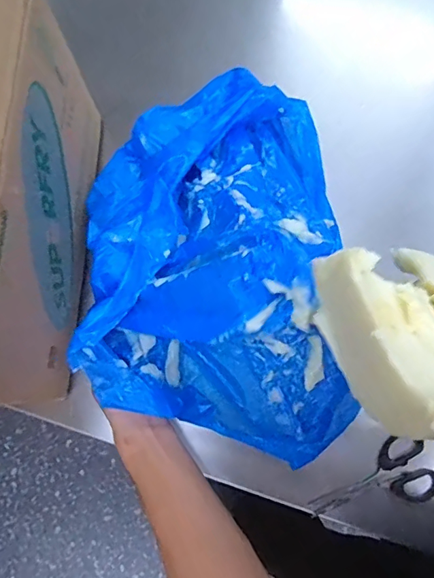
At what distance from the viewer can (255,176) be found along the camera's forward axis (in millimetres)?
510

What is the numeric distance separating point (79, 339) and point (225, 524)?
216mm

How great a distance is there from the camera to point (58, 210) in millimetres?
464

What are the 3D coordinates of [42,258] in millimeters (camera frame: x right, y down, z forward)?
(-160, -29, 436)

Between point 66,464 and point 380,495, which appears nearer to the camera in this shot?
point 380,495

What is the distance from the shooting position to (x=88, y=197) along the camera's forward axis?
0.538 metres

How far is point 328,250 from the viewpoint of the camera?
0.533 m

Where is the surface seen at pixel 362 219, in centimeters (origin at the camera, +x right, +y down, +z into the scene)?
(32.4, -15.6, 104.4)

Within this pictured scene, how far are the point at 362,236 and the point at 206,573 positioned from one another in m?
0.838

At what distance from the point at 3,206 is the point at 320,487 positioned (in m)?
0.429

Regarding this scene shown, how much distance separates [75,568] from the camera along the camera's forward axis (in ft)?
4.124

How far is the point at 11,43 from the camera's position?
1.202 feet

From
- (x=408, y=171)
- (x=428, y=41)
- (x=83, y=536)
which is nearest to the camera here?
(x=428, y=41)

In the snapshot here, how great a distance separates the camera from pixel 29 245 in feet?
1.341

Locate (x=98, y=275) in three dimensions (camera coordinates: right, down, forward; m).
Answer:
(-0.116, -0.014, 0.467)

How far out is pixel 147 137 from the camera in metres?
0.545

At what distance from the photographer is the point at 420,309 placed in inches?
12.66

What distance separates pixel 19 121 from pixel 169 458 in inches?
12.51

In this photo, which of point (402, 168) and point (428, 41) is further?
point (402, 168)

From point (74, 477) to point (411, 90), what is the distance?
48.85 inches

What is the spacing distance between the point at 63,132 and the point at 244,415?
1.104ft

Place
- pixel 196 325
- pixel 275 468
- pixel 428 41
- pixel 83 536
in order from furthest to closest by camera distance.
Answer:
pixel 83 536 > pixel 428 41 > pixel 275 468 > pixel 196 325

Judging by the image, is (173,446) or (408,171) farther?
(408,171)
